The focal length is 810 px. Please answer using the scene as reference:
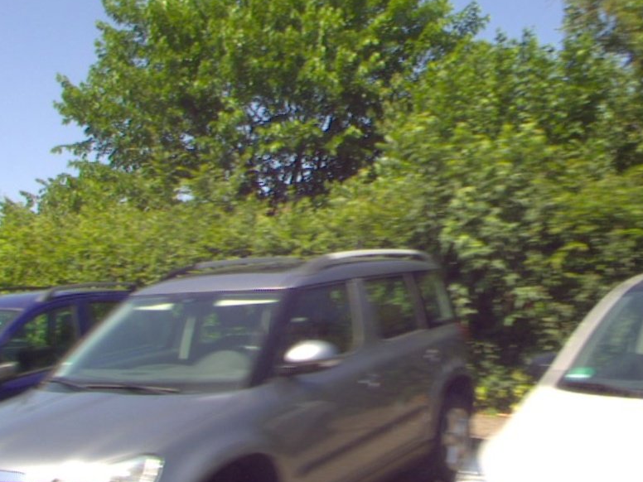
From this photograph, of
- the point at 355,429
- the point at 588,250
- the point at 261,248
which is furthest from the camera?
the point at 261,248

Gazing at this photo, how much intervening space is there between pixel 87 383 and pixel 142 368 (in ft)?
2.93

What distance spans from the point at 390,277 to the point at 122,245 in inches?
279

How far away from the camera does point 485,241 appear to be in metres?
8.42

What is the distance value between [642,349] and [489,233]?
11.9 ft

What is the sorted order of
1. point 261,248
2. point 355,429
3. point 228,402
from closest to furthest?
point 228,402 < point 355,429 < point 261,248

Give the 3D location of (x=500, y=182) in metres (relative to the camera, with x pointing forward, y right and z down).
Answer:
(8.39, 1.85, -0.58)

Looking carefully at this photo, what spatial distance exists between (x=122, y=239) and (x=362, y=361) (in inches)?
302

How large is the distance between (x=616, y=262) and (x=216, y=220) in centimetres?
593

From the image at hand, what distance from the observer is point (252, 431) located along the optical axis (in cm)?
368

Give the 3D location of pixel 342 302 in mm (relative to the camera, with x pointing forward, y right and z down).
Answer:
(4992, 132, 367)

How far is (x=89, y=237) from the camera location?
1217 cm

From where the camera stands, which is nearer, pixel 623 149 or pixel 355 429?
pixel 355 429

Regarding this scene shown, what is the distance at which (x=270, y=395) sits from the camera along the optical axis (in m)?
3.94

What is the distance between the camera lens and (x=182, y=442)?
3.39m

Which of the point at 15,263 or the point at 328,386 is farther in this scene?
the point at 15,263

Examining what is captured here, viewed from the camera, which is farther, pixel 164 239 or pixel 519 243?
pixel 164 239

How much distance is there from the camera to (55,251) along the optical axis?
1285 centimetres

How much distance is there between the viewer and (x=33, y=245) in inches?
527

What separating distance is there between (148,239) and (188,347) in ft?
19.7

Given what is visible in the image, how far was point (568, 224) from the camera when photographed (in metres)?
7.81

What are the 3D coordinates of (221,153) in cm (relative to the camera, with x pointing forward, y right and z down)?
(1762, -209, -174)

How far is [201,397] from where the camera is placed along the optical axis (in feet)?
12.5
